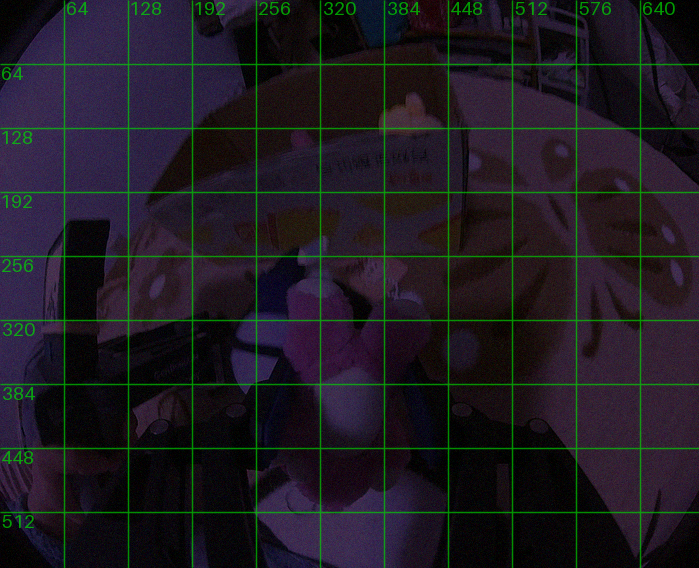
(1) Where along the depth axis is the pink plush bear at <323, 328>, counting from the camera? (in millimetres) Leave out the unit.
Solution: 103
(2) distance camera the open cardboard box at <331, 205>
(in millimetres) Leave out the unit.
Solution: 155
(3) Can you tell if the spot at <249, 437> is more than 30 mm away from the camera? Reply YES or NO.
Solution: YES
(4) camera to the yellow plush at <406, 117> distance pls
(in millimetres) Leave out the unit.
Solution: 143
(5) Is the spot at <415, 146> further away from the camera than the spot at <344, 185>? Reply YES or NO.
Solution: NO
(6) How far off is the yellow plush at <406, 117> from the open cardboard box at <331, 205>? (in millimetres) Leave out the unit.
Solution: 76
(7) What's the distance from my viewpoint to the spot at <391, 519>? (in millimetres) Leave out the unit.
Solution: 125
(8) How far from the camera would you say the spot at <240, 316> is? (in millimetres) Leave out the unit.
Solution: 229
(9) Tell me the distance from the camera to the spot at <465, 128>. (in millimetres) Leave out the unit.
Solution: 96
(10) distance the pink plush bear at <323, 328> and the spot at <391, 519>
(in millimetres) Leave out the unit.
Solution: 139
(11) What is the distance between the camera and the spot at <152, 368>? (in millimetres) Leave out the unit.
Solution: 108
